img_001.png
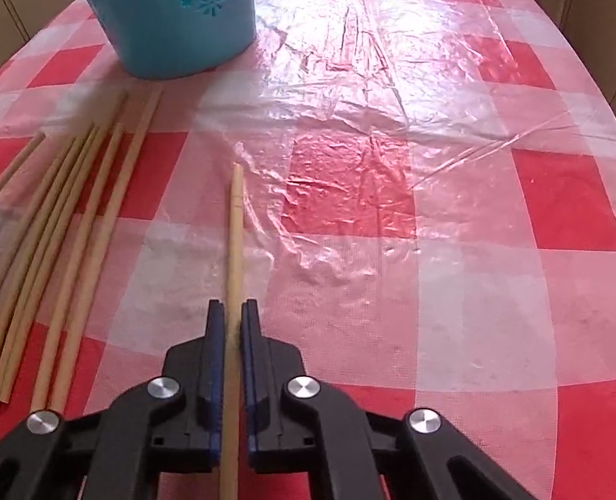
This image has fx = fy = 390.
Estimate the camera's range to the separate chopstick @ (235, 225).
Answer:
About 15.2 cm.
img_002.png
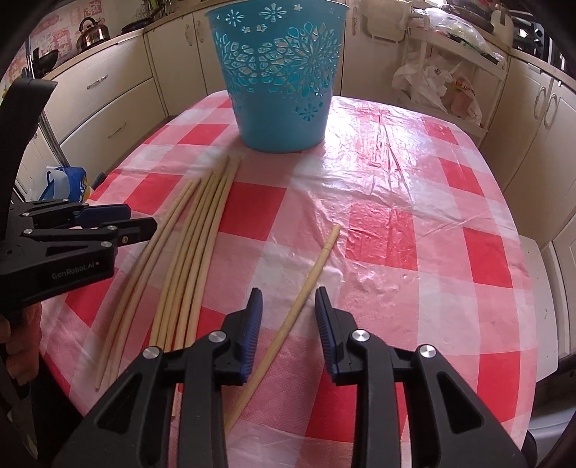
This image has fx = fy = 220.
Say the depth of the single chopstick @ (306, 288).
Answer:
About 13.3 cm.
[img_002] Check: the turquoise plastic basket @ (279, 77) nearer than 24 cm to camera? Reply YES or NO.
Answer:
YES.
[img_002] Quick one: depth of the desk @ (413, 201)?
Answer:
About 17.3 cm.
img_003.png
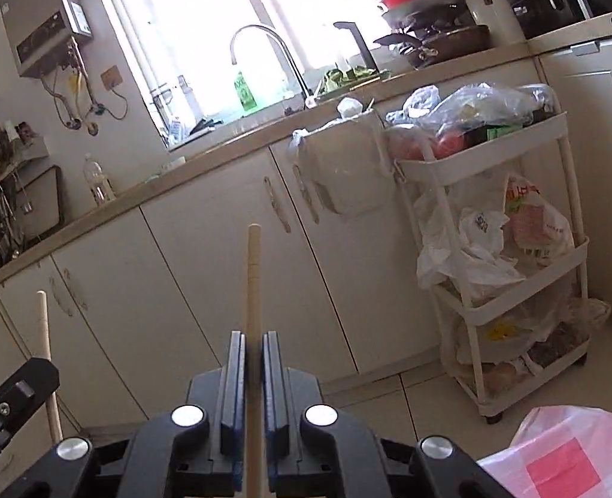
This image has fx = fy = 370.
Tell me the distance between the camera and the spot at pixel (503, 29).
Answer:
About 79.3 cm.
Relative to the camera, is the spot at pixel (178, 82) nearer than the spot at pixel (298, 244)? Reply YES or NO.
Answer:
NO.
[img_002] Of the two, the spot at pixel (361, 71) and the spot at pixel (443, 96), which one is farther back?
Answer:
The spot at pixel (361, 71).
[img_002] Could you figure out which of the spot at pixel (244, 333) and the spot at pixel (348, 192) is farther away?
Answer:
The spot at pixel (348, 192).
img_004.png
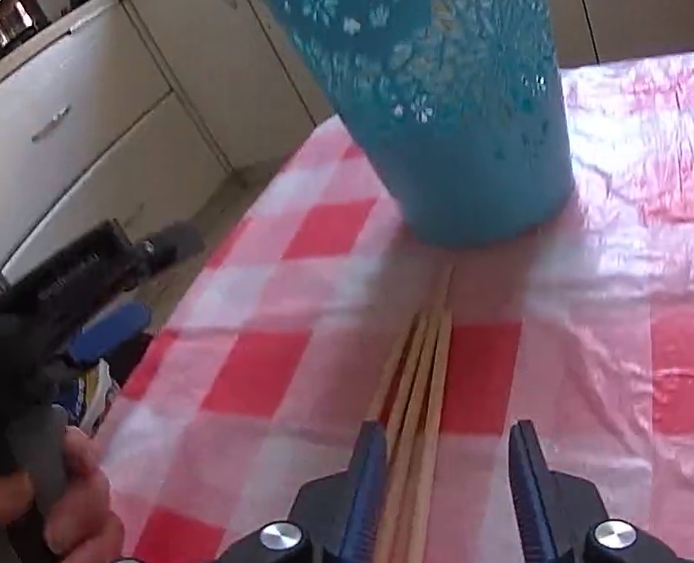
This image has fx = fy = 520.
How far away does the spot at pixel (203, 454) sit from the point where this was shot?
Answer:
About 24.5 cm.
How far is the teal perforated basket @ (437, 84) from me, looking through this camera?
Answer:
About 19.9 cm.
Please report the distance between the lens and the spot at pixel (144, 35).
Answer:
About 130.7 cm.
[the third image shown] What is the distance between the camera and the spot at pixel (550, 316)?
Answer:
About 70.7 cm.
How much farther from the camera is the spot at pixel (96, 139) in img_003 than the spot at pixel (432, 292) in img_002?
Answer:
119.6 cm.
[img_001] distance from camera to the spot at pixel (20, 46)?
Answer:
About 100.7 cm.
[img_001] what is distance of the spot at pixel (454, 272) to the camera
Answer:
About 13.8 cm.
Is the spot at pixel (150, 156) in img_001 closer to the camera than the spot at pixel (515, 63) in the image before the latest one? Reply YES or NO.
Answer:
YES.
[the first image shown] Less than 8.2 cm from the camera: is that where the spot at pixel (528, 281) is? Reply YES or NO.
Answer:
NO.
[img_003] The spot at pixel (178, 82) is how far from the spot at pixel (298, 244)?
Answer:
About 93.4 cm.
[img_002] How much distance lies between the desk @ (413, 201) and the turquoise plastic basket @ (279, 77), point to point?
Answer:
About 15.7 cm.
